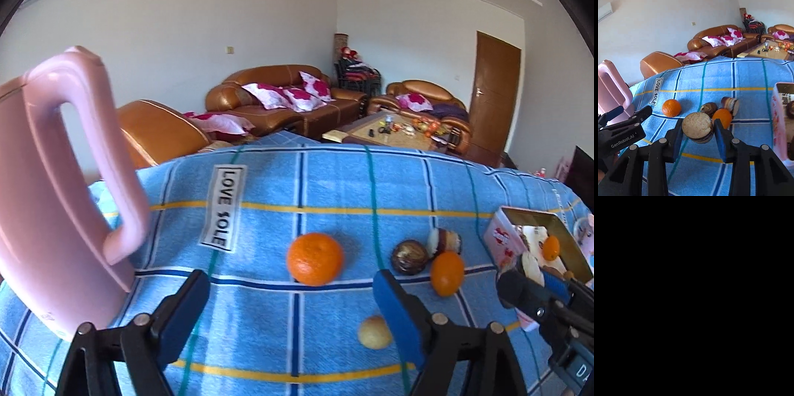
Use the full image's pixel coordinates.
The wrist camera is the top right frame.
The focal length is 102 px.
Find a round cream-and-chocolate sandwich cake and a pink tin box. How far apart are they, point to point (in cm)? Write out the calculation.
Round cream-and-chocolate sandwich cake: pixel (698, 127), depth ≈ 10.1 cm
Pink tin box: pixel (778, 113), depth ≈ 12.0 cm
Offset across the image ≈ 12.5 cm
Depth offset = 12.0 - 10.1 = 1.9 cm
Total distance = √(offset across the image² + depth offset²) = √(12.5² + 1.9²) = 12.6 cm
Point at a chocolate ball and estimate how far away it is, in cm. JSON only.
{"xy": [708, 107], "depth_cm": 20.1}
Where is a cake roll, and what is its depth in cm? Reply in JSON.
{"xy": [730, 103], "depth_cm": 18.0}
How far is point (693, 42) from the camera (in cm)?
212.4
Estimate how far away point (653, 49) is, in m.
1.89
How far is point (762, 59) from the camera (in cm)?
21.1
